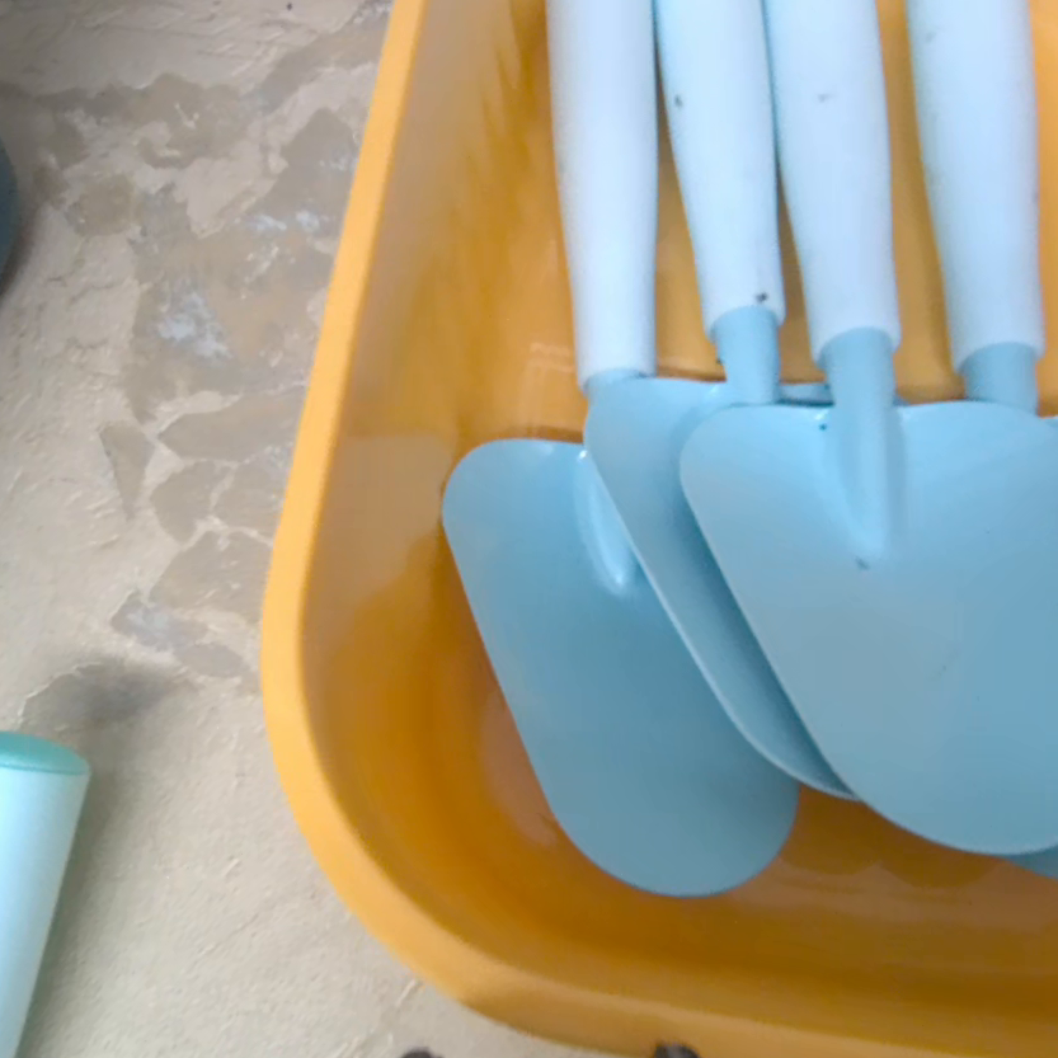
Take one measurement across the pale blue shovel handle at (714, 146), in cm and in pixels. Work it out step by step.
Real span ≈ 2.2 cm
Endpoints: (672, 151), (773, 140)
Span in pixels = √((773 - 672)² + (151 - 140)²) = 102 px
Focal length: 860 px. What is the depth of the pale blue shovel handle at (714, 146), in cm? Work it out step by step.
Distance from the camera = focal length × real span / span in pixels = 860 × 2.2 / 102 = 18.5 cm
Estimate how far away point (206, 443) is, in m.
0.20
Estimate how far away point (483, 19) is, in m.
0.17
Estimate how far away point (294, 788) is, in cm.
11.1
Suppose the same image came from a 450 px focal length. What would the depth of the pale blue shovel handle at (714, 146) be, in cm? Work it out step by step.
Distance from the camera = focal length × real span / span in pixels = 450 × 2.2 / 102 = 9.7 cm
